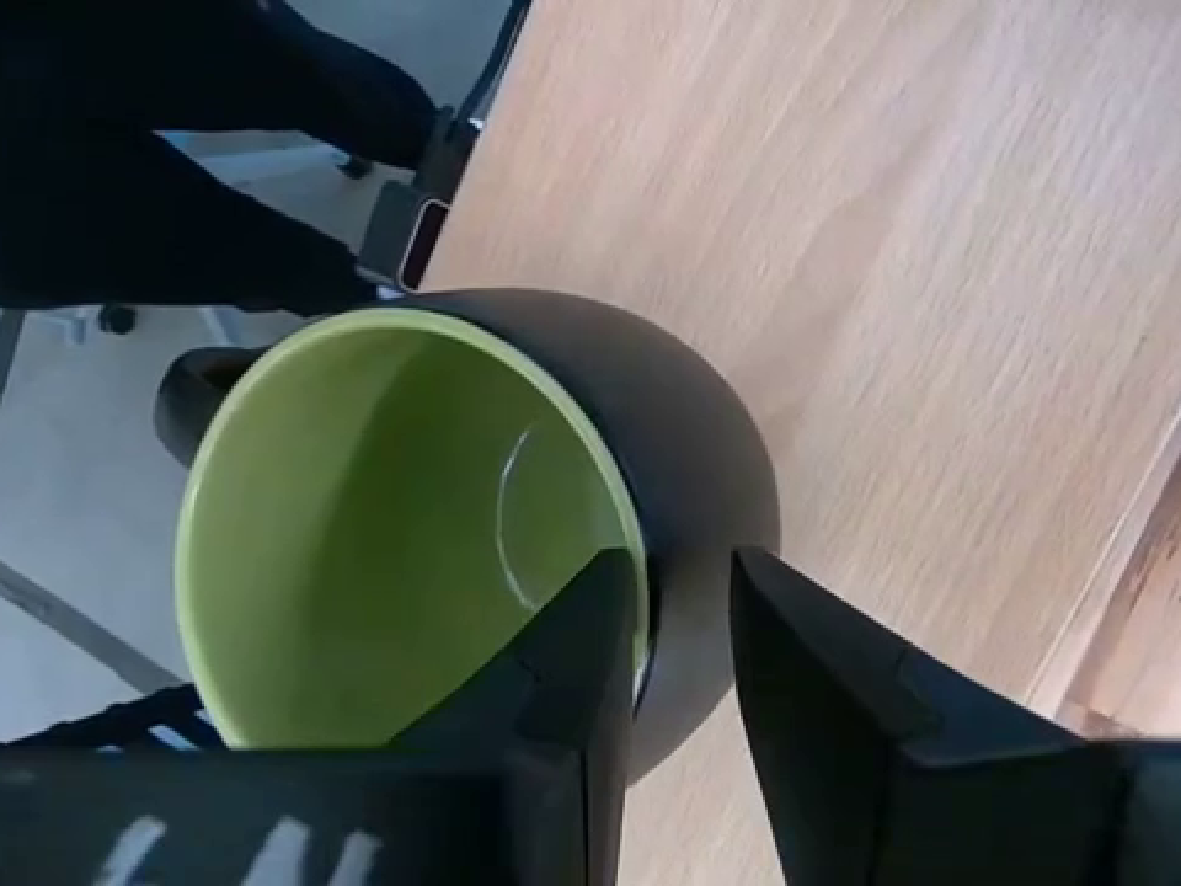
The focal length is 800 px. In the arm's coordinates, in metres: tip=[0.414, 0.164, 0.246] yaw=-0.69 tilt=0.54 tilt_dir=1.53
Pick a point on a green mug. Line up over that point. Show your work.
Green mug: at (476, 434)
Spot straight below the gripper: (794, 540)
Gap right in the picture ≈ -0.057 m
Gap up in the picture ≈ 0.025 m
Picture right, in the arm's axes = (cos(yaw), sin(yaw)) = (cos(-0.69), sin(-0.69)) = (0.771, -0.637)
Picture up, in the arm's axes = (-sin(yaw), cos(yaw)) = (0.637, 0.771)
Move = gap right × picture right + gap up × picture up = -0.057 × (0.771, -0.637) + 0.025 × (0.637, 0.771) = (-0.028, 0.056) m
New position = tip + move = (0.414, 0.164) + (-0.028, 0.056) = (0.386, 0.220) m
Distance to move = √((-0.028)² + 0.056²) = 0.063 m
Lined up already (within 0.02 m)? 0.063 ≥ 0.02, so no
